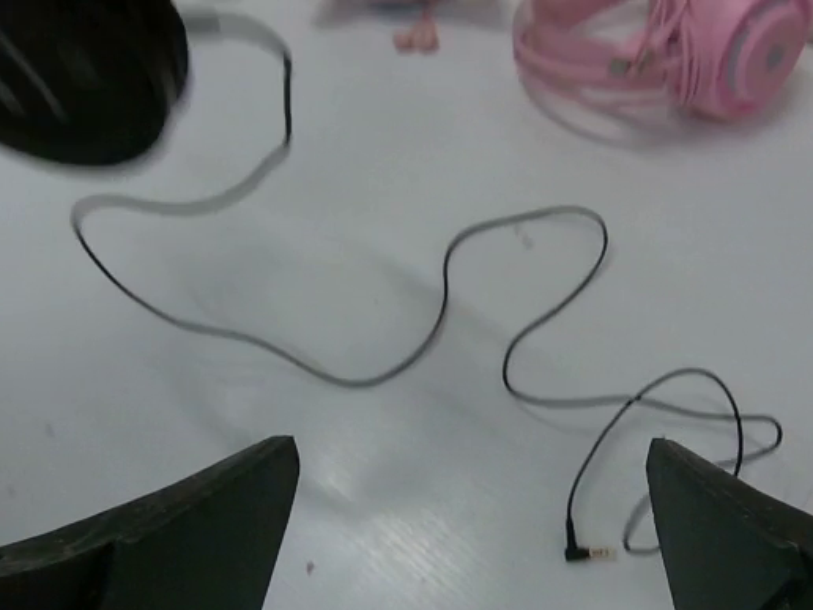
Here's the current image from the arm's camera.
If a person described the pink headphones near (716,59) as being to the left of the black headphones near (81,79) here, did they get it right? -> No.
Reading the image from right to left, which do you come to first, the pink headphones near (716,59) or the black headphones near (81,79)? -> The pink headphones.
